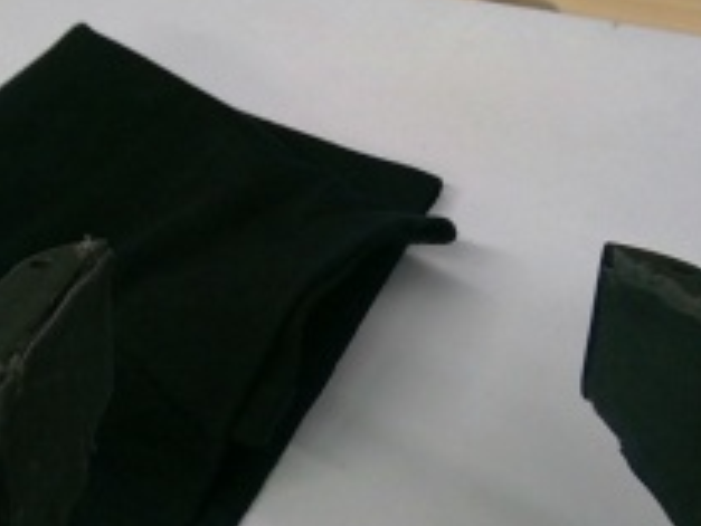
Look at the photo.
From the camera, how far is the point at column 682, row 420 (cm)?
It's about 8.6 cm away.
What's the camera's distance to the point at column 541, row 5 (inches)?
Close to 13.2 in.
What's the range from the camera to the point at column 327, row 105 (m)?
Approximately 0.285 m.
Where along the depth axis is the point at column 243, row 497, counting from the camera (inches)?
Roughly 7.7 in.
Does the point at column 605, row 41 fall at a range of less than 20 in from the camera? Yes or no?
yes
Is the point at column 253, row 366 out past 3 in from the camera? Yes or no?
yes
